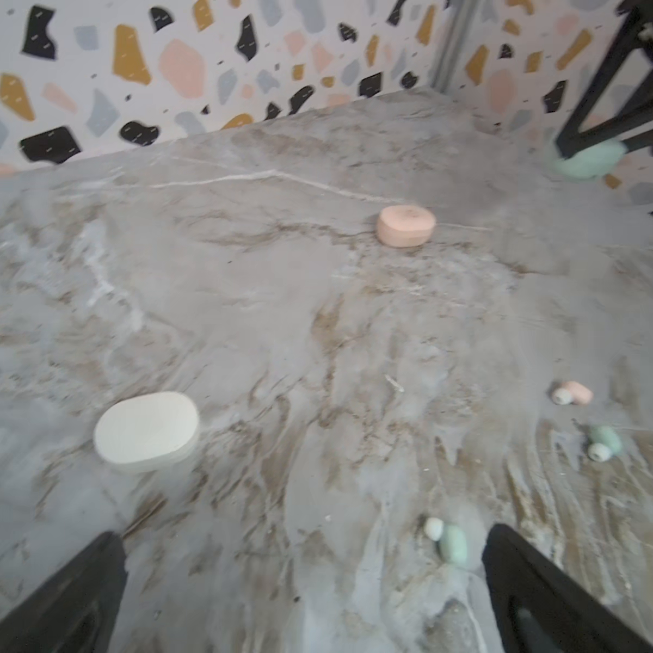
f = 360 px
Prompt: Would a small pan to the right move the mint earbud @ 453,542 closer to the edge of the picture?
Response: No

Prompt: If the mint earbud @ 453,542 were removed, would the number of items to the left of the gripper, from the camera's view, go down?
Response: No

